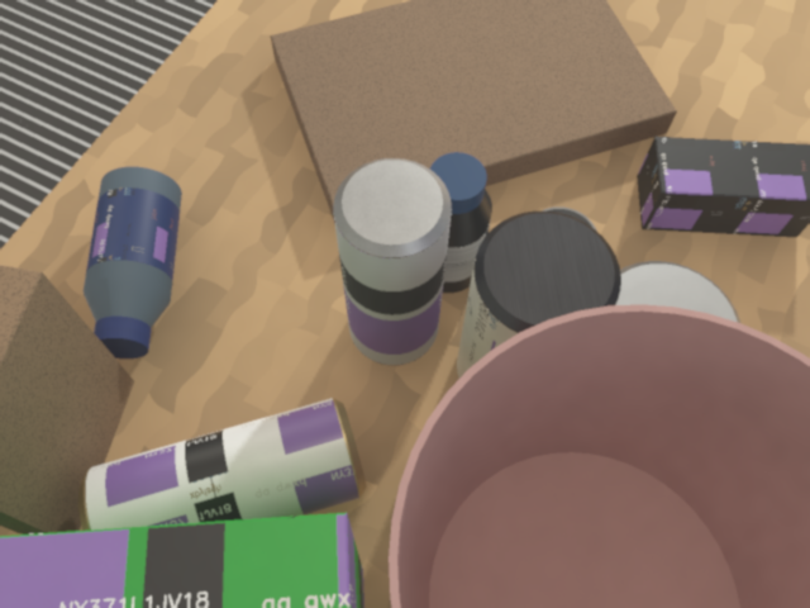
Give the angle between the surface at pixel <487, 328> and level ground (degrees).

90 deg

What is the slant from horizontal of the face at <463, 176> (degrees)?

0 deg

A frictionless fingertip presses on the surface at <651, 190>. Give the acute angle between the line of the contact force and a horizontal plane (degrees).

0 deg

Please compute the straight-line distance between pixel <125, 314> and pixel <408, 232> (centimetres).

18.1 cm

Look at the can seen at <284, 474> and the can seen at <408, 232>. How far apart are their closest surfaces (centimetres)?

3.8 cm

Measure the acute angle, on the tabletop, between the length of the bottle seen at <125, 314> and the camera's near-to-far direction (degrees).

3 deg

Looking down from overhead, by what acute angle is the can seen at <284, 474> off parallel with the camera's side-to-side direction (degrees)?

17 deg

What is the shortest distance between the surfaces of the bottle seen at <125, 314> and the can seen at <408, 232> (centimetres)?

10.2 cm

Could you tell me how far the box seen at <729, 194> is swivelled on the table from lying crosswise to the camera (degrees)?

3 deg

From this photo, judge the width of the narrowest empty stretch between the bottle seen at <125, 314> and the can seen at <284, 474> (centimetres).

6.1 cm

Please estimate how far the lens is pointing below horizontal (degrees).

64 deg

